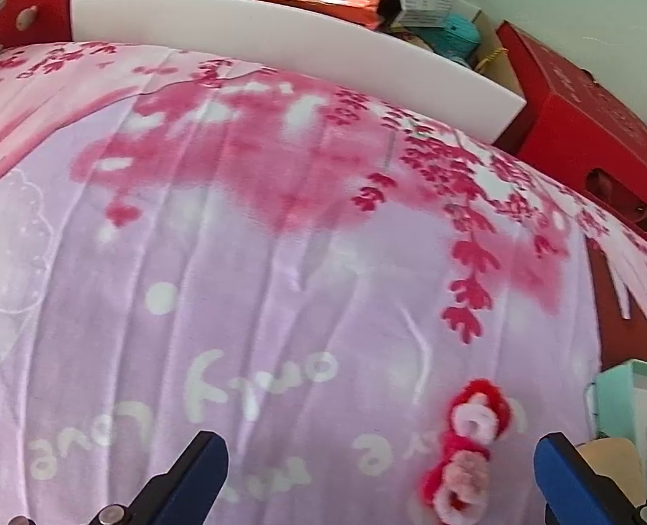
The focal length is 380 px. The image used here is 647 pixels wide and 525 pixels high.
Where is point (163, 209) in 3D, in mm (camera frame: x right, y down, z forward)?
(-73, -26, 161)

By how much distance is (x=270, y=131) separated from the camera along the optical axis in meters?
0.204

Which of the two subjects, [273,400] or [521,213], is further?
[521,213]

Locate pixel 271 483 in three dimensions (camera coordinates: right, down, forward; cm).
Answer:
(-2.0, 7.5, 11.4)

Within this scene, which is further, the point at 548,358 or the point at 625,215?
the point at 625,215

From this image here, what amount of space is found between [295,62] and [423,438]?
0.268 meters

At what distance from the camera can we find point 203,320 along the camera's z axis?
14.1 cm

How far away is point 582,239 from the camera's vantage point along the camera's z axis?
0.783ft

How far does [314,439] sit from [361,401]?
0.080ft

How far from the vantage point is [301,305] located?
154 millimetres

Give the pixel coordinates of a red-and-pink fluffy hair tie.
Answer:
(462,453)

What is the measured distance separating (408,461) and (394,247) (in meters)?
0.100

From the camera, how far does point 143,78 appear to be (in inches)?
8.23

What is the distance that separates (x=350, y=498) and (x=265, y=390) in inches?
2.00

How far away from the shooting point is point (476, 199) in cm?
22.1

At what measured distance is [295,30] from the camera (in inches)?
9.68

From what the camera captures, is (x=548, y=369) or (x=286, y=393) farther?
(x=548, y=369)

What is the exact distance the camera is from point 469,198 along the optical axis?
0.219 metres
